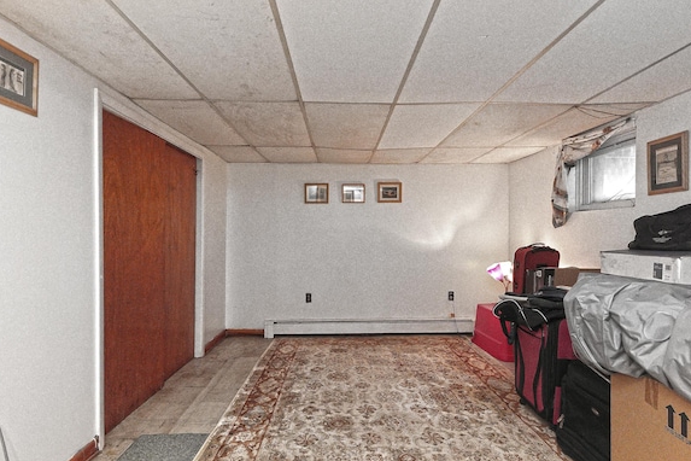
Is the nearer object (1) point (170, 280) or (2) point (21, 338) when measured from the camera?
(2) point (21, 338)

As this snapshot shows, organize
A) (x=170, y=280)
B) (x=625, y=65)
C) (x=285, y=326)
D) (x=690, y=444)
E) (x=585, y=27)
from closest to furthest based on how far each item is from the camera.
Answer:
(x=690, y=444), (x=585, y=27), (x=625, y=65), (x=170, y=280), (x=285, y=326)

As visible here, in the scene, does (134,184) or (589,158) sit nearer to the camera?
(134,184)

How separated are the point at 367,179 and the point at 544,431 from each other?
3.34m

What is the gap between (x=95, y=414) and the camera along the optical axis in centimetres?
220

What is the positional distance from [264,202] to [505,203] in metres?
3.22

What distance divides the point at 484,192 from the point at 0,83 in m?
4.55

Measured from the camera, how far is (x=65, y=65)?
2.01 meters

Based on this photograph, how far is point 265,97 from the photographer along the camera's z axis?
2488mm

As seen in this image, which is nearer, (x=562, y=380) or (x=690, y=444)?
(x=690, y=444)

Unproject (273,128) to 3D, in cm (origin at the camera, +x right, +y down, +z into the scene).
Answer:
(-64, -91, 321)

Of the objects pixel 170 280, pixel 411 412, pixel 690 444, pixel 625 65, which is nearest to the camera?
pixel 690 444

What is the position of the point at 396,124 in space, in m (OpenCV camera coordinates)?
(0.44, -0.90, 3.04)

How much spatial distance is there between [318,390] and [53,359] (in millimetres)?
1783

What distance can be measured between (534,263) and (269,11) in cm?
329

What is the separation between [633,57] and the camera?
1821 millimetres

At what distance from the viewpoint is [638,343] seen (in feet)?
4.45

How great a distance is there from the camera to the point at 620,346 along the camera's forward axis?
1465 mm

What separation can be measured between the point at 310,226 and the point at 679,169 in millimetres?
3649

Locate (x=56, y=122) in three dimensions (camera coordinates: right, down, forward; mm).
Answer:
(-1525, -568, 1950)

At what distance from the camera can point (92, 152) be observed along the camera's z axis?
87.5 inches

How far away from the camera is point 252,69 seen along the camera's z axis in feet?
6.80

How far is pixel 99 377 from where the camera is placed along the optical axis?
2219 millimetres
